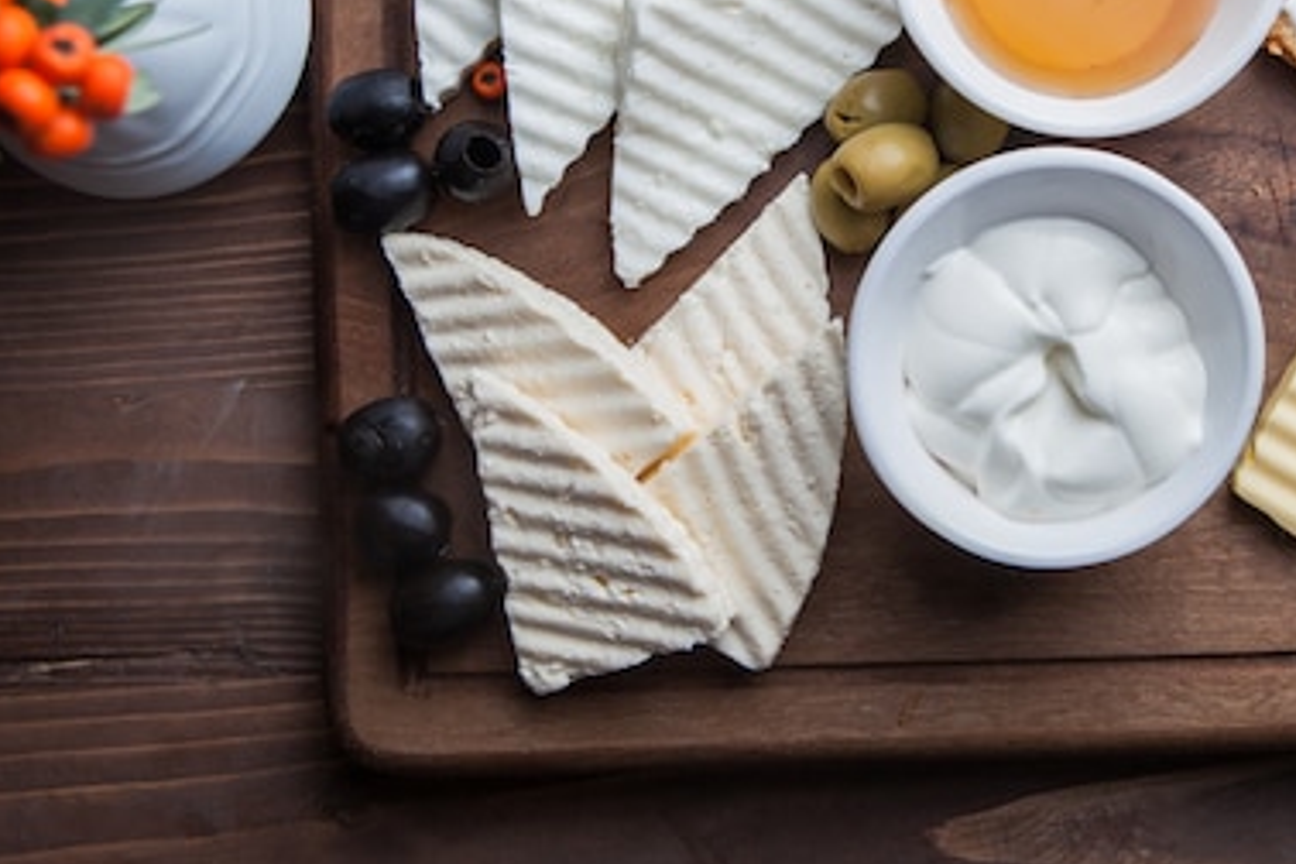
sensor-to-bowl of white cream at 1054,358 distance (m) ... 0.545
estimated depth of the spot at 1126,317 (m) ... 0.546
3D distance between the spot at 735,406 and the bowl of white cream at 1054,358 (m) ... 0.066
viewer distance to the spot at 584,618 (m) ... 0.565
